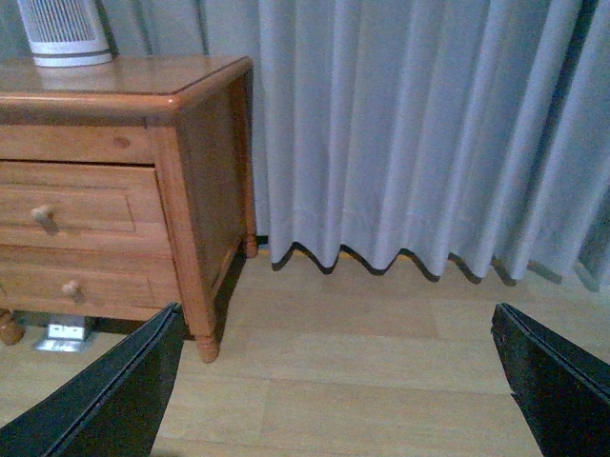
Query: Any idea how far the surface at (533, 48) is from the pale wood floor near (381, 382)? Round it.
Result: 65 cm.
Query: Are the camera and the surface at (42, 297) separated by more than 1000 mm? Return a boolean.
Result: False
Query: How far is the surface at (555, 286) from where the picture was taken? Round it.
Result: 95 cm.
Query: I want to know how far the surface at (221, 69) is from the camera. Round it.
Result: 61 cm.
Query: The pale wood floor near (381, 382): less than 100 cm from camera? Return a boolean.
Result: True
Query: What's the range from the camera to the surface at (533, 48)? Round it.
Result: 65 cm.
